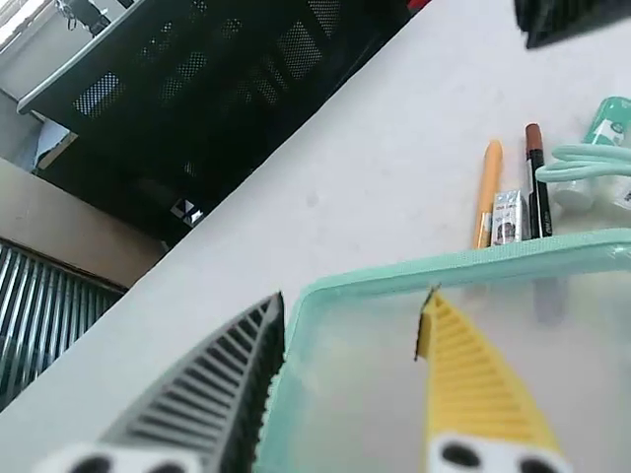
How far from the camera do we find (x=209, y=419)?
0.290ft

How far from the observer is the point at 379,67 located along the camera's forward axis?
18.68 inches

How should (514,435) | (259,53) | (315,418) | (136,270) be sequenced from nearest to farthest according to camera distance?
(514,435) < (315,418) < (259,53) < (136,270)

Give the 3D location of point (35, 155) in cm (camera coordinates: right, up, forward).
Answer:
(-88.6, 25.9, 141.5)

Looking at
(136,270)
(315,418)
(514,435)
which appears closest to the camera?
(514,435)

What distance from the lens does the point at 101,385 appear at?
1.427 ft

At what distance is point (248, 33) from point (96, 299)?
748 mm

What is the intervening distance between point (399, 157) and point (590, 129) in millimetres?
143

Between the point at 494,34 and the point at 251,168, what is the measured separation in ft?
1.271

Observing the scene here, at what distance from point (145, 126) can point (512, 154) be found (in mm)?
428

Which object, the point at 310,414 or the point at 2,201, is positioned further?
the point at 2,201

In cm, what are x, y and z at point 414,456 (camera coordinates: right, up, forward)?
(4.9, -11.0, 22.4)

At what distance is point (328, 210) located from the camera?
1.259 feet

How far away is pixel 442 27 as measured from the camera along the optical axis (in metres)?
0.447

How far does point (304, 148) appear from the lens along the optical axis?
0.471m

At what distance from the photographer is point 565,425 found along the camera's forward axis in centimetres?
19.3

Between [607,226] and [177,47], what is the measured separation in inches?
17.73

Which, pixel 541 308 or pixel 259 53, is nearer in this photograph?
pixel 541 308

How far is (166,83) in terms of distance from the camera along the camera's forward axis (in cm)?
51.8

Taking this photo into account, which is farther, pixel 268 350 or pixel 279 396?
pixel 279 396

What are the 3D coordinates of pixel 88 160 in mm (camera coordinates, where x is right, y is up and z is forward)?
(-711, 241, 1398)

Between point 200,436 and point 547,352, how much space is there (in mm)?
187

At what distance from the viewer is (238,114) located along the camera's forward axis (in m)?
0.609
